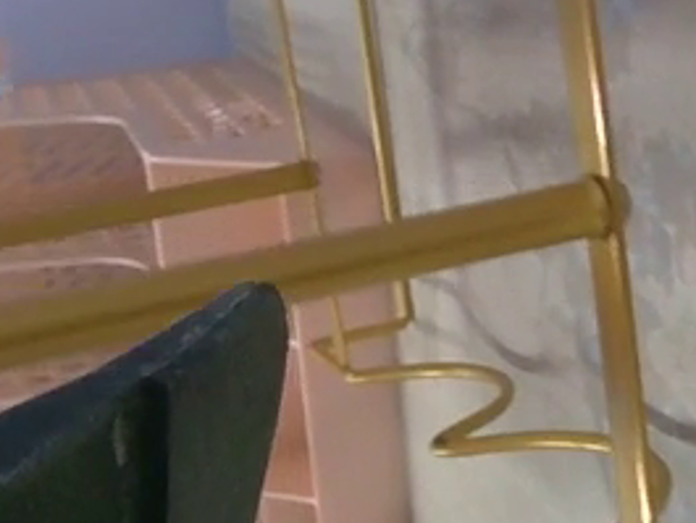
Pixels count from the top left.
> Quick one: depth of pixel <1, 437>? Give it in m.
0.102 m
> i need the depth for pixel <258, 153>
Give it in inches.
20.5 in
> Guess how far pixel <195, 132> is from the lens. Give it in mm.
575 mm
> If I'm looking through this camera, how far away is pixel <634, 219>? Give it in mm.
284 mm
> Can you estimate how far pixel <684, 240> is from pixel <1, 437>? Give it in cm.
19.4 cm
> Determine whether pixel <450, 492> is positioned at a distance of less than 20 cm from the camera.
no
